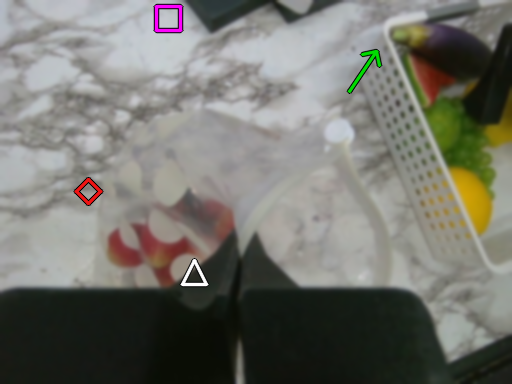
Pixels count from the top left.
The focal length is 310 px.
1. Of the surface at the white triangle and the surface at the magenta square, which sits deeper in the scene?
The surface at the magenta square.
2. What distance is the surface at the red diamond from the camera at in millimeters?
335 millimeters.
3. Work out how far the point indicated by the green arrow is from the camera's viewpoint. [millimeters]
364 millimeters.
